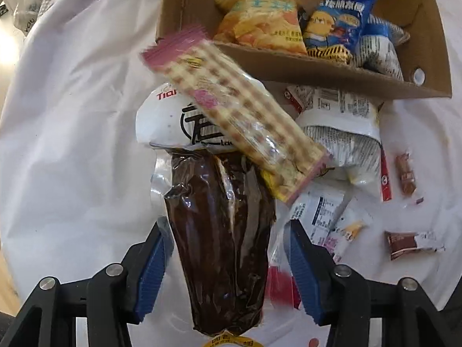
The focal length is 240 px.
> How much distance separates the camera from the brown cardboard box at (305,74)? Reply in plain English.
The scene depth at the brown cardboard box at (305,74) is 17.5 centimeters.
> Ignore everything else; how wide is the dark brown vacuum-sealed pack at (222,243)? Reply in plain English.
Edge to edge, the dark brown vacuum-sealed pack at (222,243) spans 3.8 centimeters.
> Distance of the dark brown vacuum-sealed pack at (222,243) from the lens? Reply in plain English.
The dark brown vacuum-sealed pack at (222,243) lies at roughly 9.2 centimeters from the camera.
